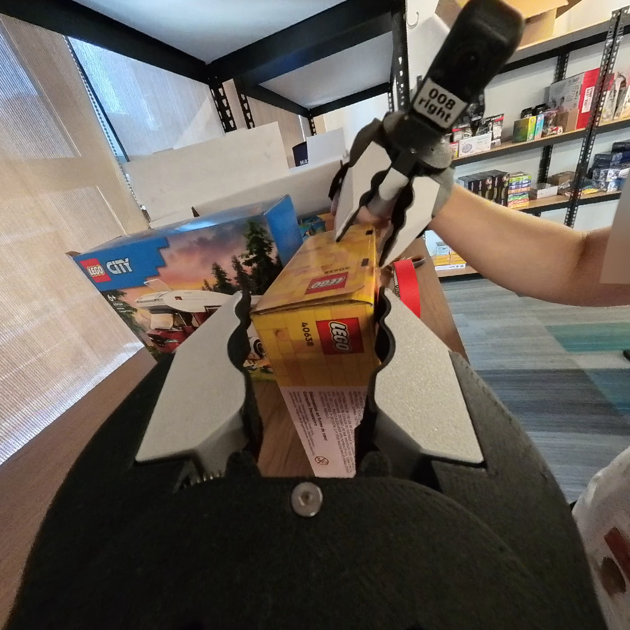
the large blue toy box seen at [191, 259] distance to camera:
27.9 cm
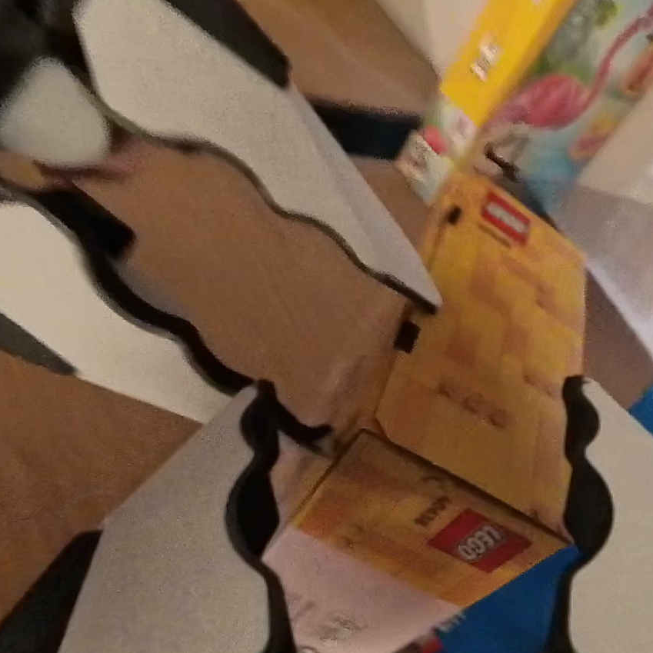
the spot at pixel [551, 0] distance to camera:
47.7 cm
